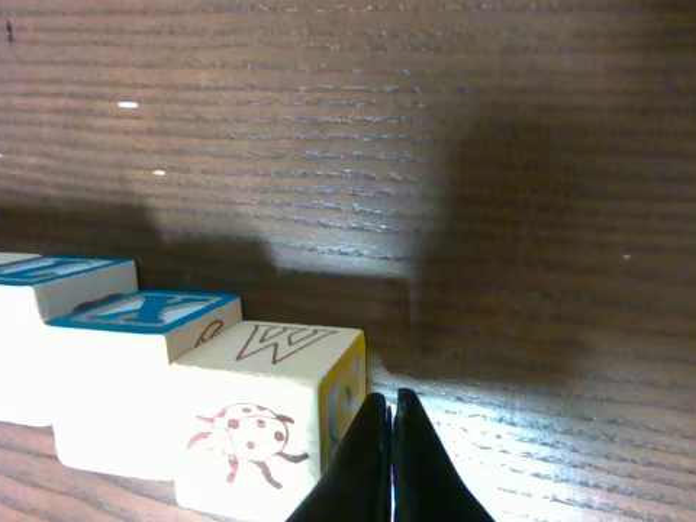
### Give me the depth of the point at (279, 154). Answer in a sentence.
The point at (279, 154) has a depth from the camera of 10.7 cm.

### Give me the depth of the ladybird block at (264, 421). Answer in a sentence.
The ladybird block at (264, 421) has a depth from the camera of 8.2 cm.

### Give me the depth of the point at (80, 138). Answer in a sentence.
The point at (80, 138) has a depth from the camera of 12.1 cm.

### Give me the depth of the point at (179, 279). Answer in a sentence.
The point at (179, 279) has a depth from the camera of 12.0 cm.

